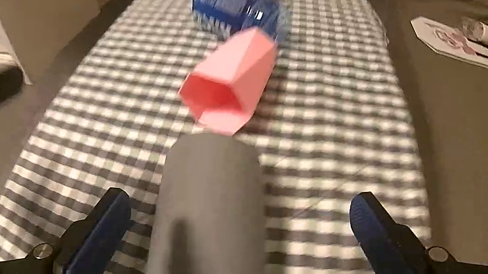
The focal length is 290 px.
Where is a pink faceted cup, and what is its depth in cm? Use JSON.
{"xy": [230, 82], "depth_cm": 21.9}
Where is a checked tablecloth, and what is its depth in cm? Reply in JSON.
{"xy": [335, 124], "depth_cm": 26.8}
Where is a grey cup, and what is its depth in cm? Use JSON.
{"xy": [208, 218], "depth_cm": 14.5}
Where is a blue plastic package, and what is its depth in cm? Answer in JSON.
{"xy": [238, 12], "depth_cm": 30.3}
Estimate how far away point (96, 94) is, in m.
0.30
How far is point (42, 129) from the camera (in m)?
0.26
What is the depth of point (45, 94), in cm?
100.6
